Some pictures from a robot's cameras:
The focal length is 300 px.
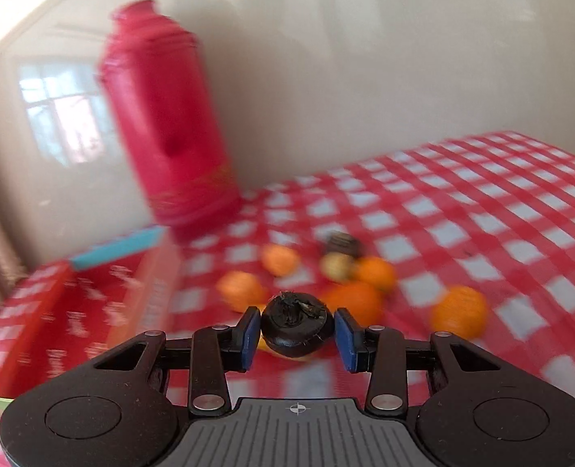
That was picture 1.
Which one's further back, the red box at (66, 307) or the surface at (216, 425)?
The red box at (66, 307)
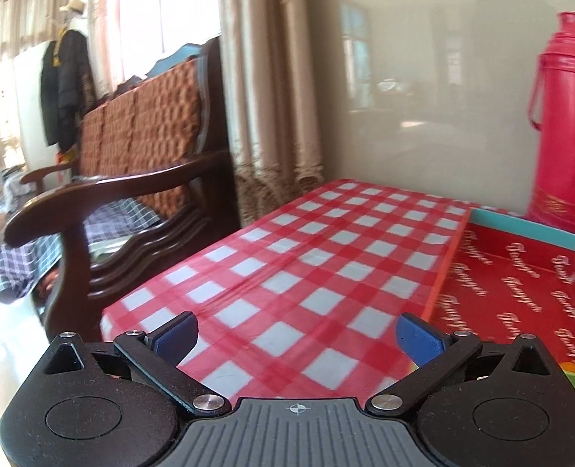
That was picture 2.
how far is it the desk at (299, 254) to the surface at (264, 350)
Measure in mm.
Around 161 mm
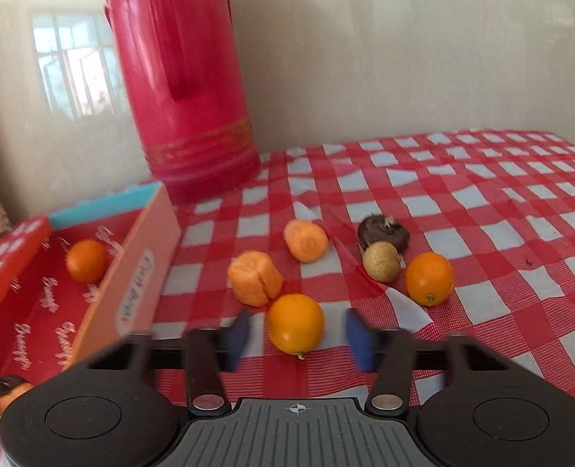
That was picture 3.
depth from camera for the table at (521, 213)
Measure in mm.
Around 225 mm
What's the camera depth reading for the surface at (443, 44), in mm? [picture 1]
Around 444 mm
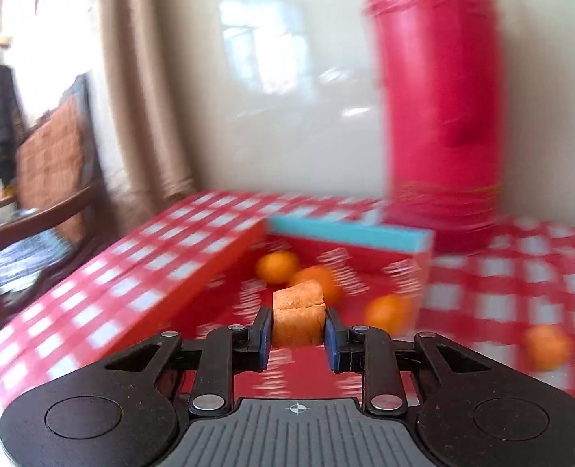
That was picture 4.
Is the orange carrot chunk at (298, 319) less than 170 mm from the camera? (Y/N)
Y
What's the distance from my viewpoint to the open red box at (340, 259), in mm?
Around 299 mm
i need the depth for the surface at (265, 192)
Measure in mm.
Around 604 mm
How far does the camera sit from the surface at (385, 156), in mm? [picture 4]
Around 442 mm
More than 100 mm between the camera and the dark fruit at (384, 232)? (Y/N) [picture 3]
Y
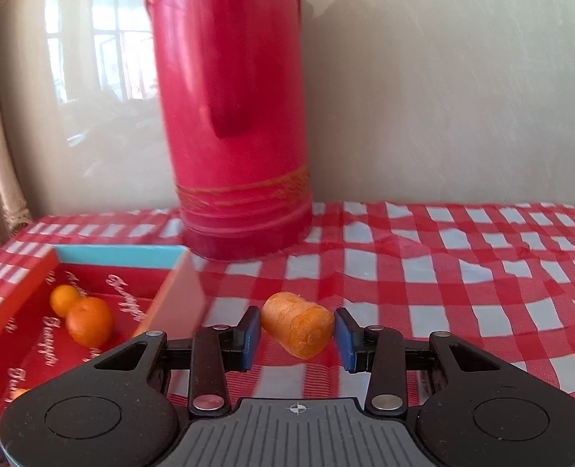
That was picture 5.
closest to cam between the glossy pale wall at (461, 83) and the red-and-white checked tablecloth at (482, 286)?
The red-and-white checked tablecloth
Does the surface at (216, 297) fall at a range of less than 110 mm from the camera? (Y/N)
N
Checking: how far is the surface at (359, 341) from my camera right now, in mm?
Around 98 mm
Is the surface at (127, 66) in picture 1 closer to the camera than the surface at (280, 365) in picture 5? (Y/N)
N
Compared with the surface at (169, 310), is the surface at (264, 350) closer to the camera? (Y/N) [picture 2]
Y
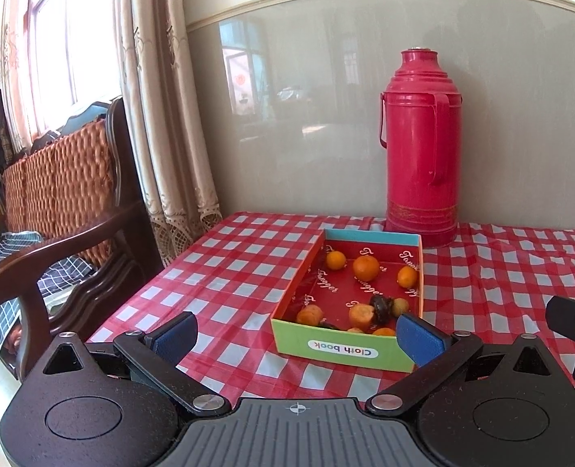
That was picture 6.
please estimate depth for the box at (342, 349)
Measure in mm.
Around 308 mm
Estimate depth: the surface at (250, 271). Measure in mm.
Around 532 mm
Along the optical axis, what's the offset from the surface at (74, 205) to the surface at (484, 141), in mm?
Around -361 mm
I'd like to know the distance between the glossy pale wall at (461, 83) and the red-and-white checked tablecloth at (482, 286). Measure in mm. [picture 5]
Around 260 mm
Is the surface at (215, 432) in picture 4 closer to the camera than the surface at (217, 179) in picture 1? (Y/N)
Y
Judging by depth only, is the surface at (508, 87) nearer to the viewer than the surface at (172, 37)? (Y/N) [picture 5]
N
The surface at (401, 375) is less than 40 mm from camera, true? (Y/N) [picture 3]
N
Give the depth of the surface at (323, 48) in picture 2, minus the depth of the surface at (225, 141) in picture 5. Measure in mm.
354 mm
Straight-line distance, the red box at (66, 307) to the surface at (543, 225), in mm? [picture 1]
Around 565 mm
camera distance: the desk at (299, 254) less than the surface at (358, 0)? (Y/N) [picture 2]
Y
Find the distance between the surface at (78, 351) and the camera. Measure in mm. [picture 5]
Around 196 mm
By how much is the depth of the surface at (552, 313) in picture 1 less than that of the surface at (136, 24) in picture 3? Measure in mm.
75 mm
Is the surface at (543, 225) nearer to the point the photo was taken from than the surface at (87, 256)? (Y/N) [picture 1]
Y
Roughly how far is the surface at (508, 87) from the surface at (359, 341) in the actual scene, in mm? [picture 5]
Around 411 mm
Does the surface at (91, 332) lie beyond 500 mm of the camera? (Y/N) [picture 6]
Y
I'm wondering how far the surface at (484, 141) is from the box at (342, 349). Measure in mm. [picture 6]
Around 534 mm
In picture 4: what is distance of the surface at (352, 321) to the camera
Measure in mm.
Around 244 mm
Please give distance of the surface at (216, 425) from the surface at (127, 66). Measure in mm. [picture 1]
Around 382 mm
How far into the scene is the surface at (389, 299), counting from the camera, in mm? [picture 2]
Around 284 mm
